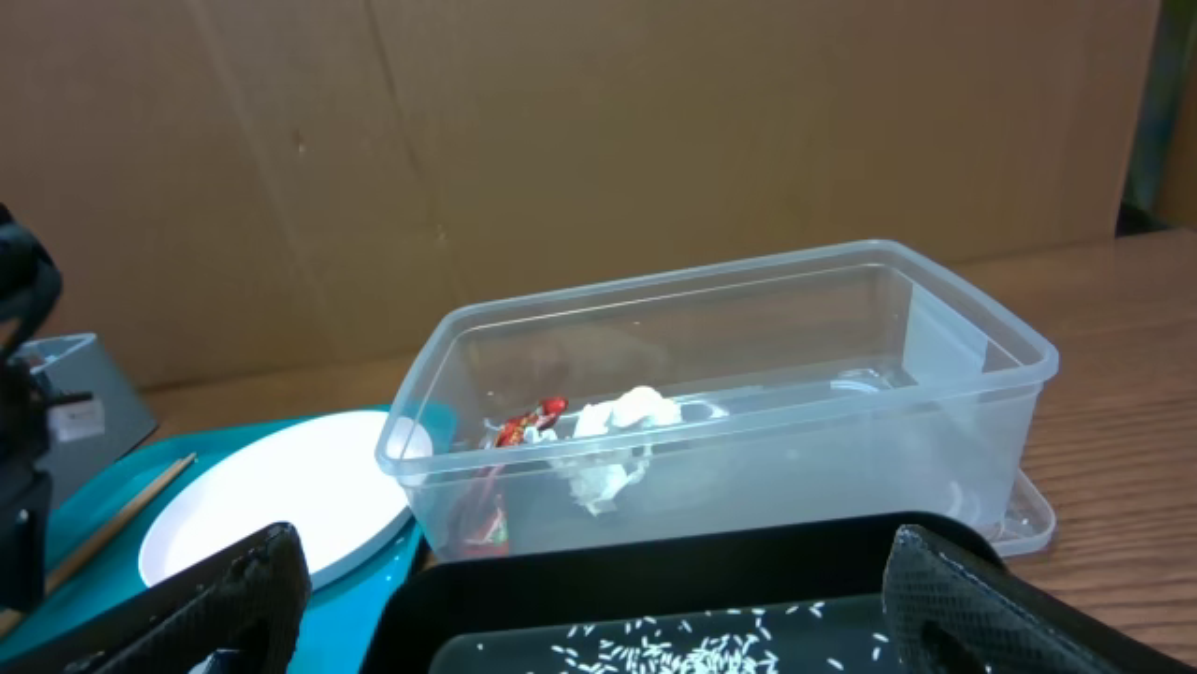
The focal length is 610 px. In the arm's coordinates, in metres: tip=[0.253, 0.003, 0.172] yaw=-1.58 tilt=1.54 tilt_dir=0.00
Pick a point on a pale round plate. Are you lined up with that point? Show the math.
Pale round plate: pixel (305, 478)
Going straight down, the gripper lands: below the image
Offset right in the image ~ -0.252 m
Offset up in the image ~ 0.286 m
Image right, in the arm's axes = (cos(yaw), sin(yaw)) = (cos(-1.58), sin(-1.58)) = (-0.009, -1.000)
Image up, in the arm's axes = (-sin(yaw), cos(yaw)) = (1.000, -0.009)
Move = offset right * image right + offset up * image up = -0.252 * (-0.009, -1.000) + 0.286 * (1.000, -0.009) = (0.288, 0.249) m
Target = tip + move = (0.253, 0.003) + (0.288, 0.249) = (0.541, 0.252) m
Distance to move = sqrt(0.288**2 + 0.249**2) = 0.381 m
Lined up (within 0.02 m)? 0.381 >= 0.02, so no
